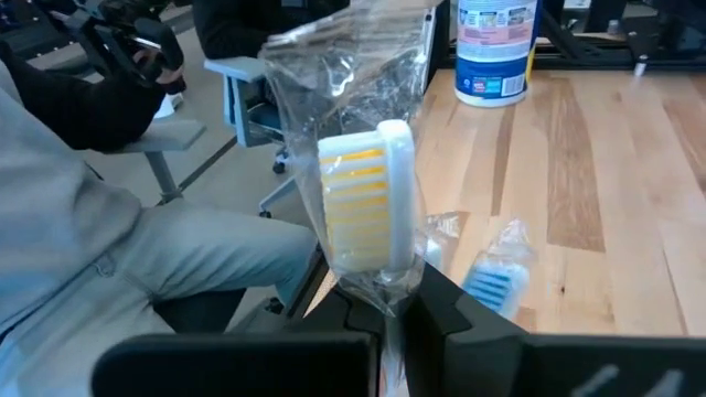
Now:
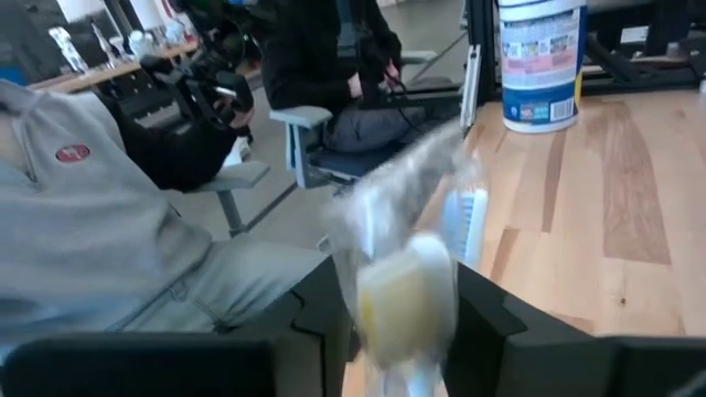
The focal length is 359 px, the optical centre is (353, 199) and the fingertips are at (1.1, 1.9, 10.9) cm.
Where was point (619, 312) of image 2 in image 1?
[559, 301]
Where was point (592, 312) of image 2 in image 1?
[536, 301]
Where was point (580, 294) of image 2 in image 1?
[526, 282]
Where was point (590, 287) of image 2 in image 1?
[534, 274]
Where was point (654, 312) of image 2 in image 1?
[589, 301]
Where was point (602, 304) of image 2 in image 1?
[545, 293]
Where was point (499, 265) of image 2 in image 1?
[449, 250]
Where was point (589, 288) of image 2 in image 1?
[533, 275]
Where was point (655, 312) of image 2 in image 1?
[590, 301]
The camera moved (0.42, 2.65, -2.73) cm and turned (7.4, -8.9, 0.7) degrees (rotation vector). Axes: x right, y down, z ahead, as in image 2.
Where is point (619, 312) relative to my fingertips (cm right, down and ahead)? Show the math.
Same point in image 1: (559, 301)
Lens distortion: small
Without the rotation = (559, 301) rotated by (-7.4, 8.9, -0.7) degrees = (656, 365)
Shift in y = 365 - 312 = 53 px
Pixels from centre = 365 - 199 = 166 px
Depth = (focal length * move down - pixels from centre * move ahead) / shift = (359 * 2.65 - 166 * (-2.73)) / 53 = (951.35 - (-453.18)) / 53 = 1404.53 / 53 = 26.5 cm
Right of the camera: about 19.9 cm
Down from the camera: about 8.4 cm
From the fingertips = (right, down, depth) - fingertips = (19.9, 8.4, 26.5) - (1.1, 1.9, 10.9) = (18.8, 6.5, 15.6) cm
Between the fingers? no
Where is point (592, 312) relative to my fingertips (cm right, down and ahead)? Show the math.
Same point in image 1: (536, 301)
Lens distortion: small
Without the rotation = (536, 301) rotated by (-7.4, 8.9, -0.7) degrees = (627, 364)
Shift in y = 364 - 312 = 52 px
Pixels from centre = 364 - 199 = 165 px
Depth = (focal length * move down - pixels from centre * move ahead) / shift = (359 * 2.65 - 165 * (-2.73)) / 52 = (951.35 - (-450.45)) / 52 = 1401.8 / 52 = 27.0 cm
Right of the camera: about 18.3 cm
Down from the camera: about 8.5 cm
From the fingertips = (right, down, depth) - fingertips = (18.3, 8.5, 27.0) - (1.1, 1.9, 10.9) = (17.2, 6.6, 16.1) cm
Between the fingers? no
